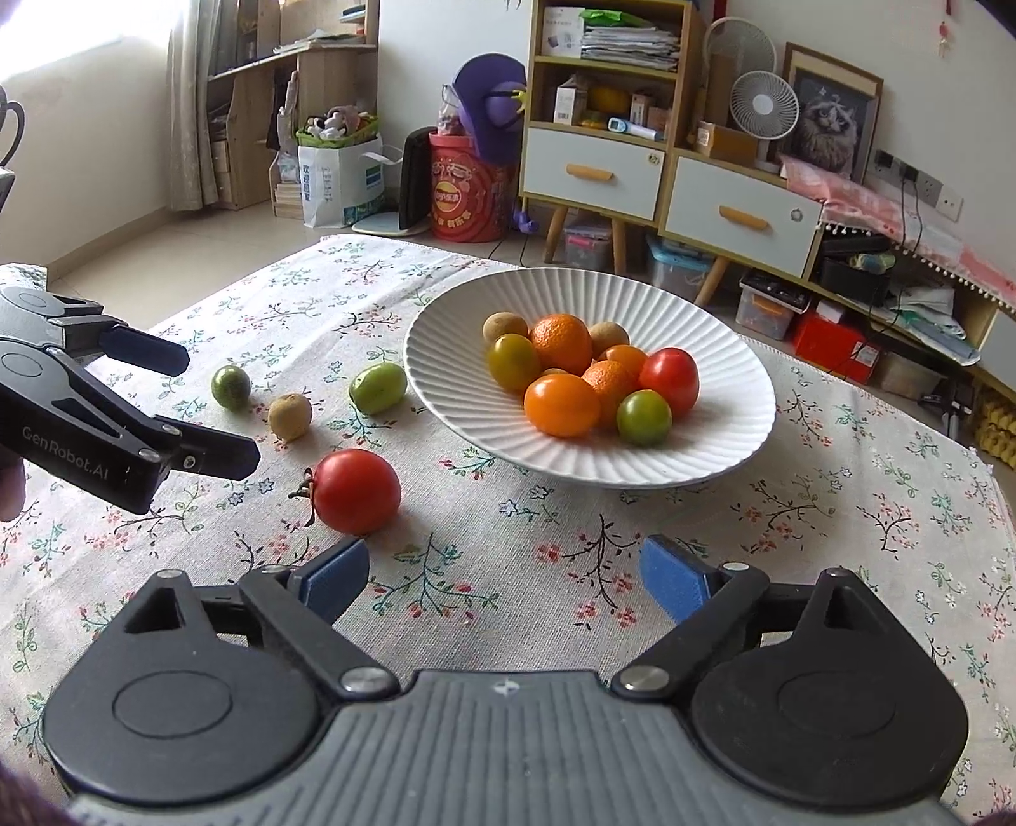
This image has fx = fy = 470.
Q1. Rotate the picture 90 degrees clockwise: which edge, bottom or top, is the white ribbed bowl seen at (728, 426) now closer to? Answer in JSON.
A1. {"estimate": "bottom"}

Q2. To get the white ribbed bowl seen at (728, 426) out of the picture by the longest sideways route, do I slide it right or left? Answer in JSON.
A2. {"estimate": "left"}

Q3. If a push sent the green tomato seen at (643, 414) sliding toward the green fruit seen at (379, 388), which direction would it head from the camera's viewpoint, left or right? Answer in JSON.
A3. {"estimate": "left"}

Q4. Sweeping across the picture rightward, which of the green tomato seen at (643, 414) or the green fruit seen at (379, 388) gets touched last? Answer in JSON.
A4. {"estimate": "the green tomato"}

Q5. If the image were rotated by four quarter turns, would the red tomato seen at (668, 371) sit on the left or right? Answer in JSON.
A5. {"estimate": "right"}

